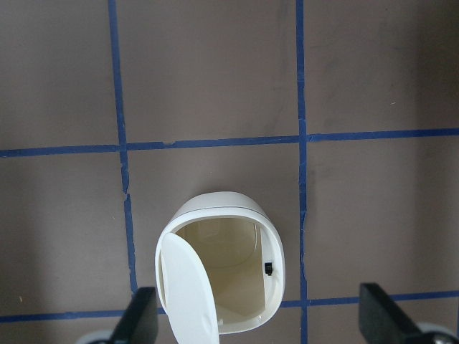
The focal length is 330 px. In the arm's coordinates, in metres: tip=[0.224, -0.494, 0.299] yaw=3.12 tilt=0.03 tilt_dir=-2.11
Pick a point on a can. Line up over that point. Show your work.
Can: at (222, 265)
Going straight down, the gripper lands at: (240, 217)
Gap right in the picture ≈ -0.022 m
Gap up in the picture ≈ -0.091 m
Picture right, in the arm's axes = (cos(yaw), sin(yaw)) = (cos(3.12), sin(3.12)) = (-1.000, 0.022)
Picture up, in the arm's axes = (-sin(yaw), cos(yaw)) = (-0.022, -1.000)
Move = gap right × picture right + gap up × picture up = -0.022 × (-1.000, 0.022) + (-0.091) × (-0.022, -1.000) = (0.024, 0.091) m
New position = tip + move = (0.224, -0.494) + (0.024, 0.091) = (0.248, -0.403) m
Distance to move = √(0.024² + 0.091²) = 0.094 m
Lined up already (within 0.02 m)? 0.094 ≥ 0.02, so no
